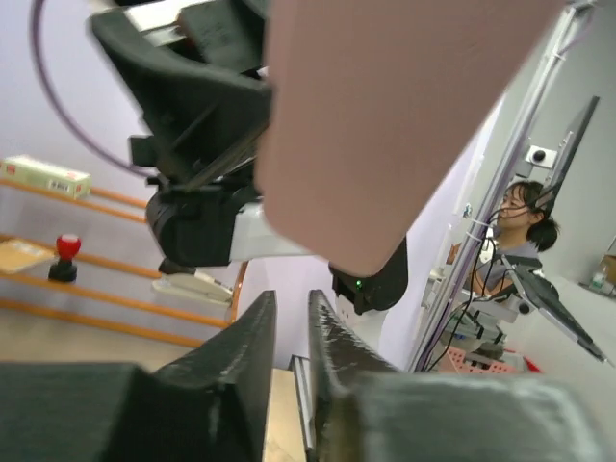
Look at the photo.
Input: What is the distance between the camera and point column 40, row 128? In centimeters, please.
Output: approximately 68.4 centimeters
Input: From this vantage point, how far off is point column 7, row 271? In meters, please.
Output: approximately 0.584 meters
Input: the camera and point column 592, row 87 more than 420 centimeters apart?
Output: no
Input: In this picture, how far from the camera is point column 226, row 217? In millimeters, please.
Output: approximately 332 millimeters
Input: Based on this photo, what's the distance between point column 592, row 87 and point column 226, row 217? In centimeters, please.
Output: approximately 281.1 centimeters
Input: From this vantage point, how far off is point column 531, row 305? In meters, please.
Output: approximately 0.700 meters
